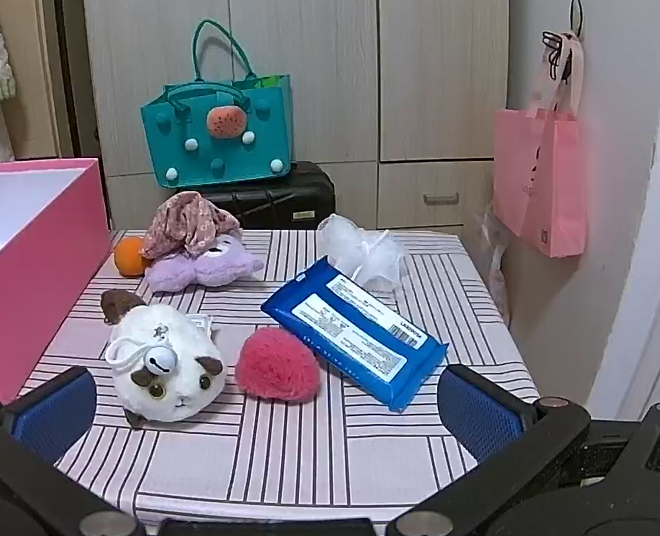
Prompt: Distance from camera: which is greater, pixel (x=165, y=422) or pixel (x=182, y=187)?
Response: Pixel (x=182, y=187).

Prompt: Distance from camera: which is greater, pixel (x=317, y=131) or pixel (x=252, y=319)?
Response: Pixel (x=317, y=131).

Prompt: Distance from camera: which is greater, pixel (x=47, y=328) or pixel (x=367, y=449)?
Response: Pixel (x=47, y=328).

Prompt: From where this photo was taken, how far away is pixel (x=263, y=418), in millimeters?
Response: 362 millimeters.

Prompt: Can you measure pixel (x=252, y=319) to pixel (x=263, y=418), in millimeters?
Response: 125 millimeters.

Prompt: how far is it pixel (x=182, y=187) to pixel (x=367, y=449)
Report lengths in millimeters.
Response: 900 millimeters.

